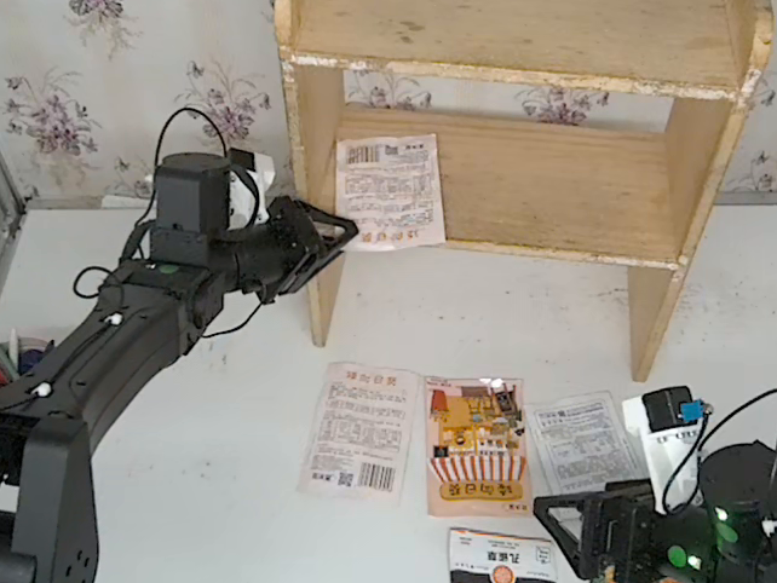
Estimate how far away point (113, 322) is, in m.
0.620
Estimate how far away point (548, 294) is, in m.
1.135
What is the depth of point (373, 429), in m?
1.000
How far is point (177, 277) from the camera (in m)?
0.698
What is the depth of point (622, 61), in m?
0.744
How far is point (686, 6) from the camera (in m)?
0.796
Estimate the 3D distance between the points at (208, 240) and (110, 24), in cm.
47.0
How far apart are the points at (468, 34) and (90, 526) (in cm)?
49.9
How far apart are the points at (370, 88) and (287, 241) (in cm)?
40.1
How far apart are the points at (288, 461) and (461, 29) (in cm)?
49.7
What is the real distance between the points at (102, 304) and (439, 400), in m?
0.473
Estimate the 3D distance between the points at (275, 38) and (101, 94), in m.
0.475
